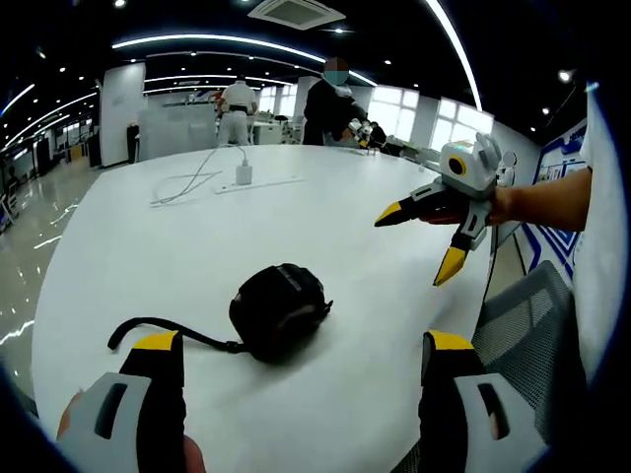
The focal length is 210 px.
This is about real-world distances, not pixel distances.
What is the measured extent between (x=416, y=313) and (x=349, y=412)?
6.65 inches

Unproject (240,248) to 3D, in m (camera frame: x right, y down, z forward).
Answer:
(-0.111, 0.014, 0.318)

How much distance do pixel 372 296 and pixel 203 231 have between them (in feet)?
0.98

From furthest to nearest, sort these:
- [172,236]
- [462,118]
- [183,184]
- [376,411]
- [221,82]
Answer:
[221,82] > [462,118] > [183,184] > [172,236] > [376,411]

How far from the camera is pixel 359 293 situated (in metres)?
0.28

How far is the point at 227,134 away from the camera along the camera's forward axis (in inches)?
86.58

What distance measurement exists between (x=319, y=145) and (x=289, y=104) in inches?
211.10

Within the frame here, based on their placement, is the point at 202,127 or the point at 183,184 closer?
the point at 183,184

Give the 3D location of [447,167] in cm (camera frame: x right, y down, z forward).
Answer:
(17.5, -9.3, 21.3)

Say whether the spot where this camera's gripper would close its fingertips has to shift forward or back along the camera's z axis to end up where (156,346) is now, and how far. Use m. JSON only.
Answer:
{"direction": "back", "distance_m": 0.045}

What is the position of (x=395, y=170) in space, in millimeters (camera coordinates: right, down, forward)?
(497, -400, 1096)

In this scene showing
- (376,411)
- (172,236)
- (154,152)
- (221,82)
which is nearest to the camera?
(376,411)

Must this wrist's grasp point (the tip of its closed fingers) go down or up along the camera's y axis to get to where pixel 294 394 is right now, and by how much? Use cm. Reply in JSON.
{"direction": "down", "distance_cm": 8.3}

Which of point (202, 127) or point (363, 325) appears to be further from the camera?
point (202, 127)

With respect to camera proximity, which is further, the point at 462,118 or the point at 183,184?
the point at 462,118

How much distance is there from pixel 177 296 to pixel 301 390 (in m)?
0.18

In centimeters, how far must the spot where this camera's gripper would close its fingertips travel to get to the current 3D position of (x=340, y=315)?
13.3

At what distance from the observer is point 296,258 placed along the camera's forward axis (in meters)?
0.32

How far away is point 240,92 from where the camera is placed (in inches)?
80.36

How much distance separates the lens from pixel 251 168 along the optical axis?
526 millimetres

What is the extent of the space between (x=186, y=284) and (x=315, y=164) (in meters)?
0.76

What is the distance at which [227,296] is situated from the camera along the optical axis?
0.780 ft

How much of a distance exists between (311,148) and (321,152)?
127mm

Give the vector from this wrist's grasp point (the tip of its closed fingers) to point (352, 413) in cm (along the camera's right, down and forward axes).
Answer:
(3.6, 10.2, 2.5)

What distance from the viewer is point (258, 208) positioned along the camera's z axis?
0.44m

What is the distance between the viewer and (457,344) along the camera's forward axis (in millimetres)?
77

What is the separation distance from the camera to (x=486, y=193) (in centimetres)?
18.5
